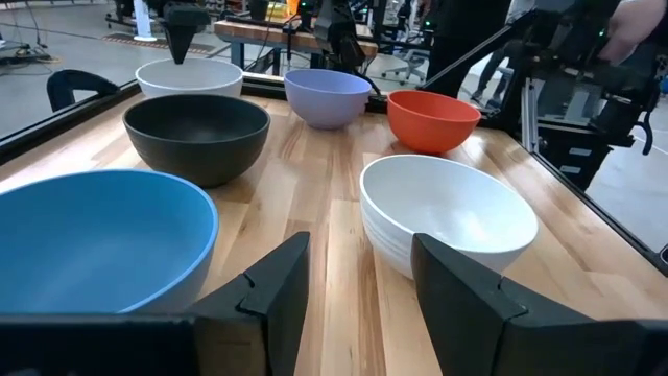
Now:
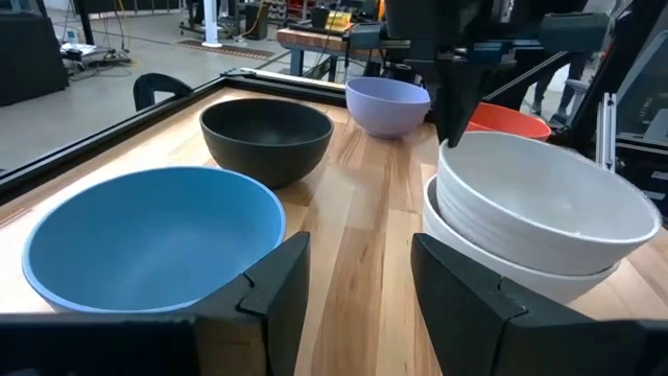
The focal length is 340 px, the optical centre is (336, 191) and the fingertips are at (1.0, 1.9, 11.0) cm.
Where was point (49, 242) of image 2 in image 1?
out of view
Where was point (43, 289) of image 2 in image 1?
out of view
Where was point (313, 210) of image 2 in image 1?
[255, 206]
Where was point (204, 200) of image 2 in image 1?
[130, 204]
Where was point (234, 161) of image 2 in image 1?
[165, 161]
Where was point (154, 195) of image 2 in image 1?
[72, 203]
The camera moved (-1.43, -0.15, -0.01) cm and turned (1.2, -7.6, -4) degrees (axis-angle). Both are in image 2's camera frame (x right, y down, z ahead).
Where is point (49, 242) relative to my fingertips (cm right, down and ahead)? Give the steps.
Same point in image 1: out of view, so can't triangulate
Depth ≈ 18.7 cm
Right of the camera ≈ -16.0 cm
Down from the camera ≈ 2.9 cm
Offset = (right, down, depth) - fingertips = (-16.0, 2.9, 18.7) - (1.0, 1.9, 11.0) = (-17.0, 1.0, 7.7) cm
If I closed now, would that point be between the fingertips? no
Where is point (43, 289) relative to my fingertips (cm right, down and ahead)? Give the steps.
Same point in image 1: out of view, so can't triangulate
Depth ≈ 15.6 cm
Right of the camera ≈ -13.7 cm
Down from the camera ≈ 4.6 cm
Offset = (right, down, depth) - fingertips = (-13.7, 4.6, 15.6) - (1.0, 1.9, 11.0) = (-14.7, 2.7, 4.6) cm
If I closed now, would that point be between the fingertips? no
